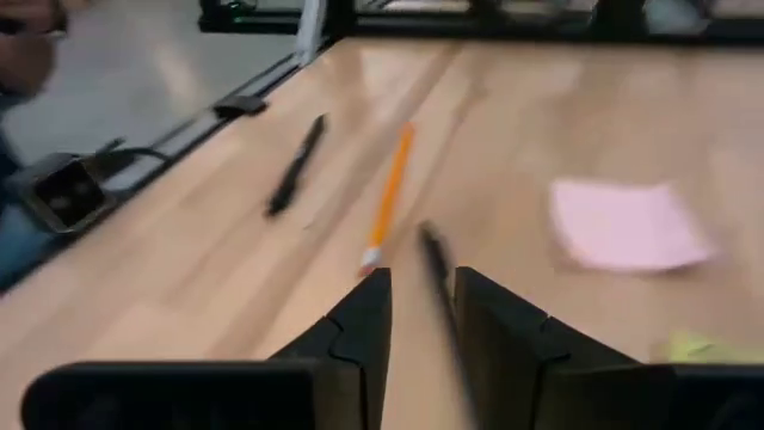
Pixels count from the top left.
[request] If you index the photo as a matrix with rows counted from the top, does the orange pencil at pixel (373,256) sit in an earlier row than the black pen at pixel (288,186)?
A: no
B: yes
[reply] A
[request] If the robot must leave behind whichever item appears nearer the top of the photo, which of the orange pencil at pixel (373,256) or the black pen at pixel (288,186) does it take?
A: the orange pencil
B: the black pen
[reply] A
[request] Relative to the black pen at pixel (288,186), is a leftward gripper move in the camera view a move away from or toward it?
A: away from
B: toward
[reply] B
